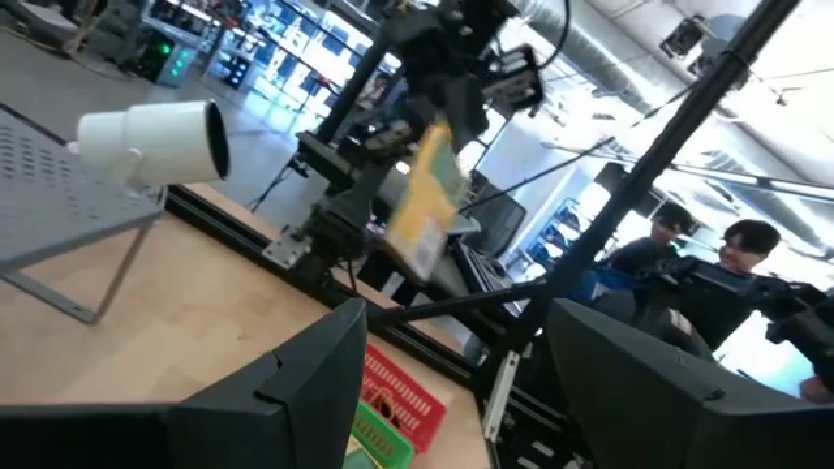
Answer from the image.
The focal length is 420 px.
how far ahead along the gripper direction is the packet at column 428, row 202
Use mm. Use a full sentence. The gripper's remaining advance to be level with the packet at column 428, row 202 is 202 millimetres.
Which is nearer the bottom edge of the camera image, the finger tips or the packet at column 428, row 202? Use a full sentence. The finger tips are nearer the bottom of the camera image than the packet at column 428, row 202.
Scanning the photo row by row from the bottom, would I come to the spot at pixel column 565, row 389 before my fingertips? Yes.
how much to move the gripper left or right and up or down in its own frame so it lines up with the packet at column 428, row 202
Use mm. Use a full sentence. The in-plane displacement from the gripper axis to the packet at column 428, row 202 amounts to 6 millimetres left and 25 millimetres down.
